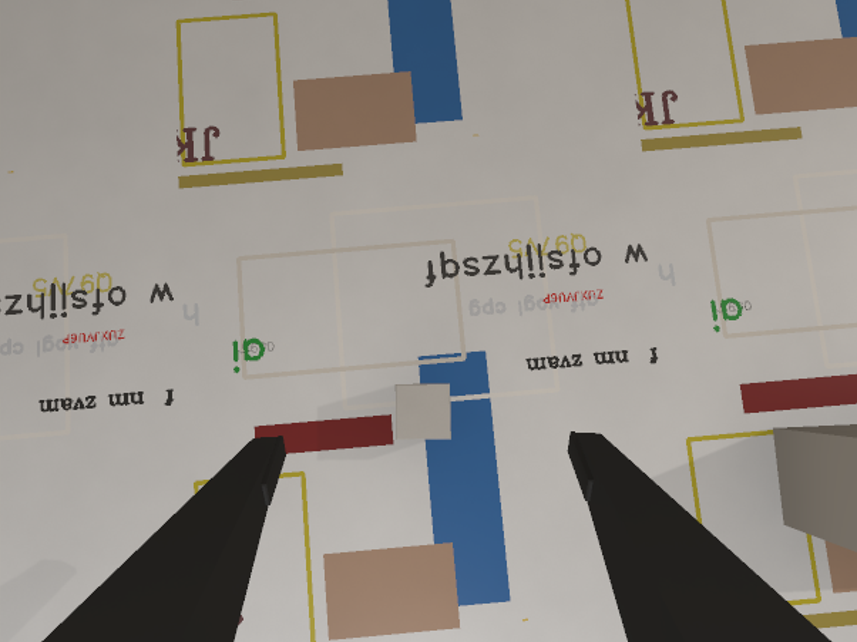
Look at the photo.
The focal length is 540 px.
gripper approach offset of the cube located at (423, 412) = 8.1 cm
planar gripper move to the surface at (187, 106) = 12.8 cm left / 7.0 cm up
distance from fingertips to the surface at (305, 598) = 15.9 cm
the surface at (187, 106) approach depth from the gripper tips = 19.3 cm
